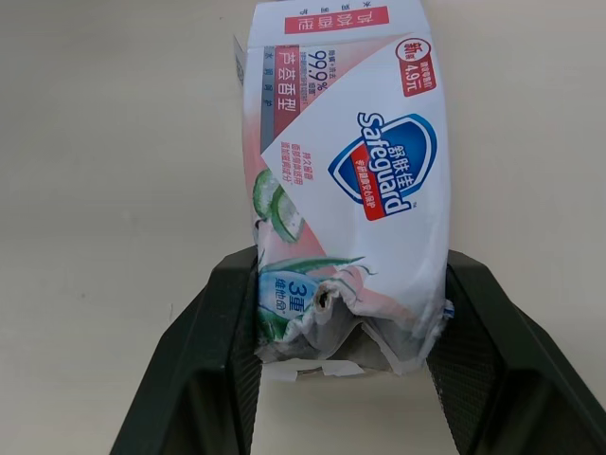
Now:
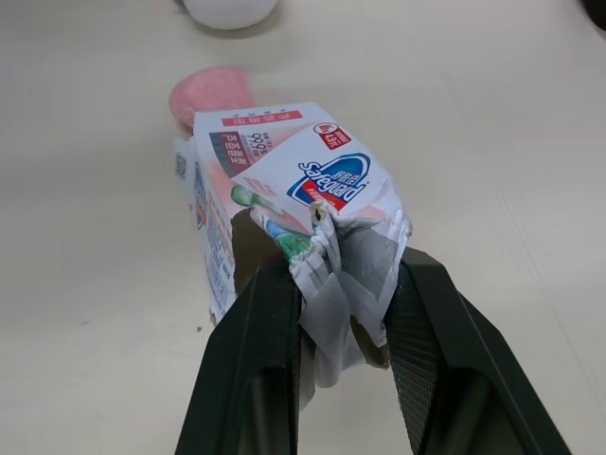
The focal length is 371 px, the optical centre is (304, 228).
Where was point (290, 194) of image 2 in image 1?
moved
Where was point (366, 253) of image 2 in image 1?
moved
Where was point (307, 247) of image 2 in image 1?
moved
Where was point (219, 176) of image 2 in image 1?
moved
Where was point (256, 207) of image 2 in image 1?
moved
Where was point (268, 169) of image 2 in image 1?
moved
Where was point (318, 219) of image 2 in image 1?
moved
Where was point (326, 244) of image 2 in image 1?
moved
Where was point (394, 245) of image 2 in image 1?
moved
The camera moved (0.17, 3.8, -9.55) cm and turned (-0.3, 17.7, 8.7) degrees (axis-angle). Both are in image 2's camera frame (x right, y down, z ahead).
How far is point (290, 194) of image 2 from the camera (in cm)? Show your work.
In image 1: it moved, so can't triangulate
Estimated depth ~ 9.2 cm
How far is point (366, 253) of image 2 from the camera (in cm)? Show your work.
In image 1: it moved, so can't triangulate
Estimated depth ~ 7.7 cm
